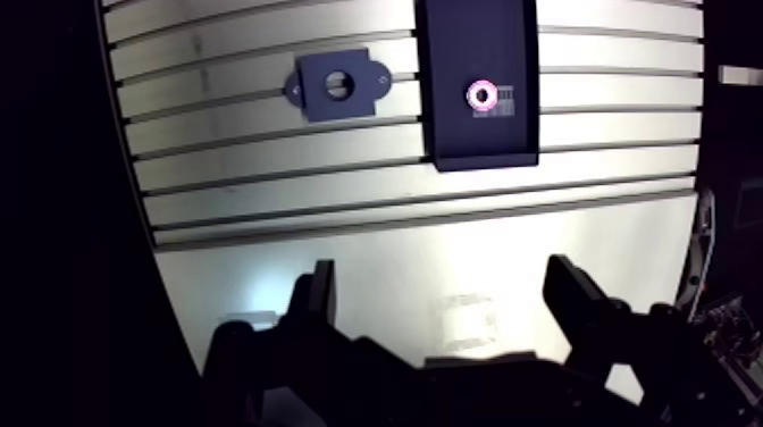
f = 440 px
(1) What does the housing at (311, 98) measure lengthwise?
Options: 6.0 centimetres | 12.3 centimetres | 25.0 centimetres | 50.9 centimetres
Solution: 12.3 centimetres
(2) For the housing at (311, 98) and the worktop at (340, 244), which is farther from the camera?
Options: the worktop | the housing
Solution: the worktop
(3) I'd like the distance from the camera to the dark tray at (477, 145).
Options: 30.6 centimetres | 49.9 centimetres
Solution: 49.9 centimetres
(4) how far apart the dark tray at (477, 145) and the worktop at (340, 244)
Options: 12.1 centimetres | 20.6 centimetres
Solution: 20.6 centimetres
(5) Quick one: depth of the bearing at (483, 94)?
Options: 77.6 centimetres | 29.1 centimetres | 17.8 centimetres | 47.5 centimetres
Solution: 47.5 centimetres
